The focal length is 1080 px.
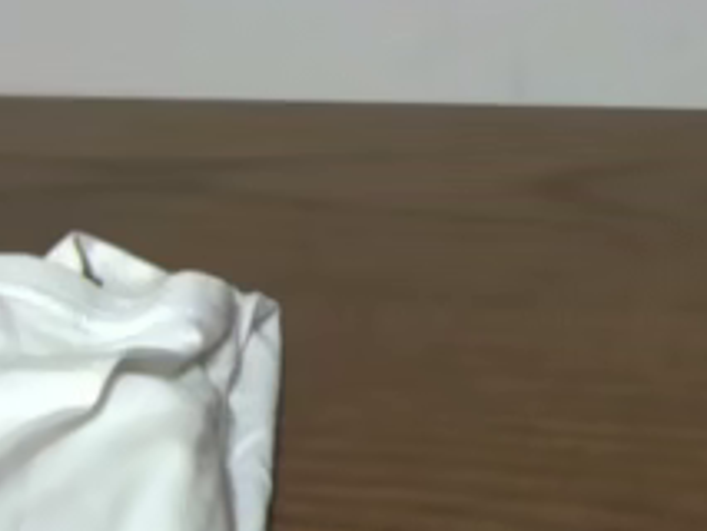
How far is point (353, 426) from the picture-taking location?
0.385 m

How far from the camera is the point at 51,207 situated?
0.556 metres

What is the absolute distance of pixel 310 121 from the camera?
2.031ft

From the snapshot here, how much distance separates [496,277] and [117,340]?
15.9 cm

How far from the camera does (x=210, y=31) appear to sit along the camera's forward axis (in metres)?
0.645

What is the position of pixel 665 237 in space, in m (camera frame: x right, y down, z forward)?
(0.140, -0.013, 0.472)

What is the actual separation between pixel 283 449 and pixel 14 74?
392 mm

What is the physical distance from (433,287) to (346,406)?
83 millimetres

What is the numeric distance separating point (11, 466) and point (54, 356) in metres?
0.050

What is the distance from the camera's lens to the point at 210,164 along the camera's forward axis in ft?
1.909

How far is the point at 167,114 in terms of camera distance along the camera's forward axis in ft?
2.115

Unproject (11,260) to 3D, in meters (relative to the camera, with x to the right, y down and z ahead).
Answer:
(-0.112, -0.002, 0.406)

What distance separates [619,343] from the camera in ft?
1.338

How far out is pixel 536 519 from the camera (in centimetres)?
33.3

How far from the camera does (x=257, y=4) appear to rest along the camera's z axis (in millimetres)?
629

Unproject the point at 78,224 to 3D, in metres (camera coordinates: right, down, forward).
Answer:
(-0.121, -0.019, 0.539)
